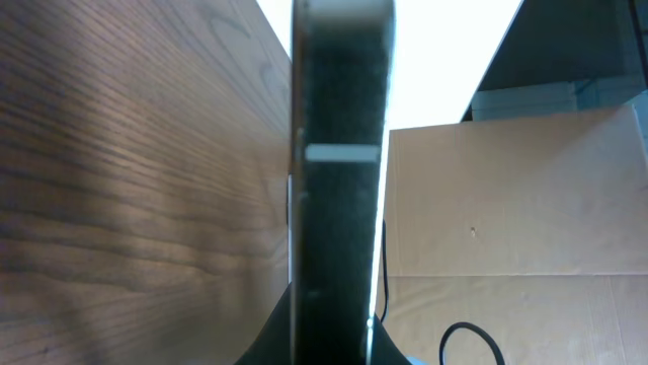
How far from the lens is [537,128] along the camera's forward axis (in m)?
0.855

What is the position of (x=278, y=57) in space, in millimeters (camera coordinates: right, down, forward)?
(-76, -200, 523)

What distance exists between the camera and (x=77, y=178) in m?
0.173

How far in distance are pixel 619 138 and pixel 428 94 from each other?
0.501m

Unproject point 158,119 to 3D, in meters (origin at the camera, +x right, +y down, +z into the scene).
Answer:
(-0.123, -0.047, 0.239)

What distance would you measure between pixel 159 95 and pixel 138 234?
101mm

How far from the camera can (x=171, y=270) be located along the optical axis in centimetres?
24.4

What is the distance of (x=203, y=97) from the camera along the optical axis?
29.9 cm

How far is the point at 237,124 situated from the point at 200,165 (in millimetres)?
93

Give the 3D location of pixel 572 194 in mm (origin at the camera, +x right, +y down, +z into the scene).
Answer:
(613, 28, 811)

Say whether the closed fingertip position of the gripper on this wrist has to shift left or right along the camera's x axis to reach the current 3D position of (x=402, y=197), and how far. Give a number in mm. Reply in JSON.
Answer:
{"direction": "right", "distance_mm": 210}

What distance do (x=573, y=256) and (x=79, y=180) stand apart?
0.977 meters

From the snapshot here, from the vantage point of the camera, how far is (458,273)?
2.790ft

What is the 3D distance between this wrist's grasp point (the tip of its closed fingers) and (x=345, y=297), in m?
0.042

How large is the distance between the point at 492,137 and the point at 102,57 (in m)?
0.895

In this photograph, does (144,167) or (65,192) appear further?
(144,167)

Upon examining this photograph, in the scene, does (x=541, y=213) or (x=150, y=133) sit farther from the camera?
(x=541, y=213)

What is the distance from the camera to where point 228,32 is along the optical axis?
35.3 centimetres

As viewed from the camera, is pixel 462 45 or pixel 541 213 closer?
pixel 462 45

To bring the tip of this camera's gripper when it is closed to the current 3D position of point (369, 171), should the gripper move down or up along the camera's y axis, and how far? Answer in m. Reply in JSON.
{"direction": "up", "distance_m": 0.035}

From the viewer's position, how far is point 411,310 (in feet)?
2.838

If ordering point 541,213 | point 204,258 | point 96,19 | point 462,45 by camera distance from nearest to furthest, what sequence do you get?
1. point 96,19
2. point 204,258
3. point 462,45
4. point 541,213

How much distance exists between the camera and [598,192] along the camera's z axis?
2.622ft

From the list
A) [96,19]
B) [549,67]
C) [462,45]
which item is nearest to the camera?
[96,19]

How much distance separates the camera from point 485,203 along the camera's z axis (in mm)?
856

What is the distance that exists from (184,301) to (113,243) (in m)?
0.086

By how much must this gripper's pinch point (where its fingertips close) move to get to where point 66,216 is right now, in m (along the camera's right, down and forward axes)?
(-0.132, -0.017, 0.071)
